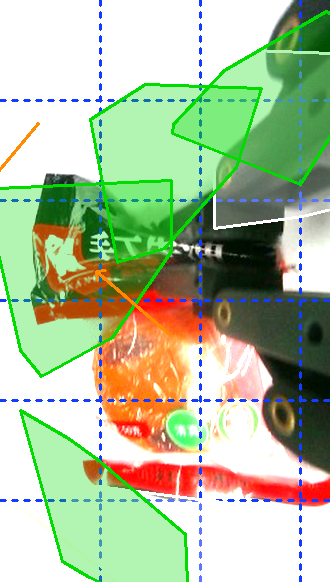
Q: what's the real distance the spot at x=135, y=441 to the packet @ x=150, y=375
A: 3.3 cm
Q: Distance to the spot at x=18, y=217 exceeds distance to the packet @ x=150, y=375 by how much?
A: 3.0 cm
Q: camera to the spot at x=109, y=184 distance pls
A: 12.2 cm
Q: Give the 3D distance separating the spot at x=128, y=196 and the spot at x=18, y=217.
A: 6.3 cm
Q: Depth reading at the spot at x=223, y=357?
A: 9.3 cm
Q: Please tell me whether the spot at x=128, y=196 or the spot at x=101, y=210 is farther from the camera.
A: the spot at x=128, y=196
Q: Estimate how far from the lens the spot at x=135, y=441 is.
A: 12.6 cm
